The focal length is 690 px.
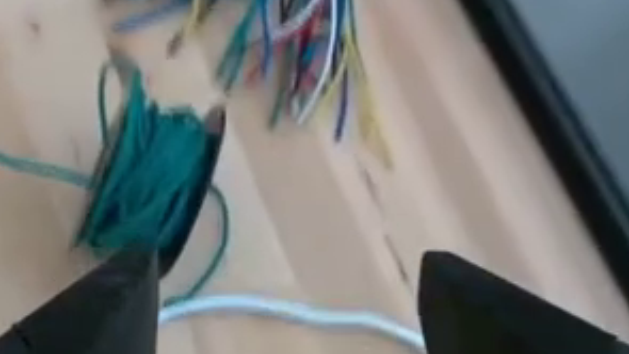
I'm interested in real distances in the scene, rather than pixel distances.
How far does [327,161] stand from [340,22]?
0.08 m

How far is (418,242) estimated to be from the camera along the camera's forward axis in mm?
335

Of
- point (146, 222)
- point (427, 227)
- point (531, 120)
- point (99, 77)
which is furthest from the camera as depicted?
point (531, 120)

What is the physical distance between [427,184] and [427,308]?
0.25 metres

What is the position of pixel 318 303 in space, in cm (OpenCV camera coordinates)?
(0.1, 5.3, 29.4)

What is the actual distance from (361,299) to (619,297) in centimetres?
15.8

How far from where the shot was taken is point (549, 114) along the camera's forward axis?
40.1 cm

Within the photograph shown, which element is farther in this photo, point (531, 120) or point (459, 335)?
point (531, 120)

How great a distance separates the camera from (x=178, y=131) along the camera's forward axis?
0.22m

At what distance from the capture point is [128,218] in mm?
219

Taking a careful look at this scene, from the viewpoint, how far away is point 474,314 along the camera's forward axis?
0.292 feet

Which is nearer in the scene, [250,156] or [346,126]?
[250,156]

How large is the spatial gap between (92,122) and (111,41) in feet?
0.14

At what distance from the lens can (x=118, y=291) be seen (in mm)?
83

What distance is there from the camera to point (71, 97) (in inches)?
10.98

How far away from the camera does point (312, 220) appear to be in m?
0.31

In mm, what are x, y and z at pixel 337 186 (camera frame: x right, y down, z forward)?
(10, 4, 326)

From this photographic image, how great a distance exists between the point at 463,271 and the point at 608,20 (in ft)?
6.97

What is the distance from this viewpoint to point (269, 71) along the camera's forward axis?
13.06 inches

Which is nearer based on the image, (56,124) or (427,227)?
(56,124)

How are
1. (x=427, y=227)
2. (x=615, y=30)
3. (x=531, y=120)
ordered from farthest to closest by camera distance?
(x=615, y=30), (x=531, y=120), (x=427, y=227)

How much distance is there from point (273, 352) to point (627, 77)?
1.89m

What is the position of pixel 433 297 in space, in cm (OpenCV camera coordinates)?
(1.6, 1.7, 10.1)
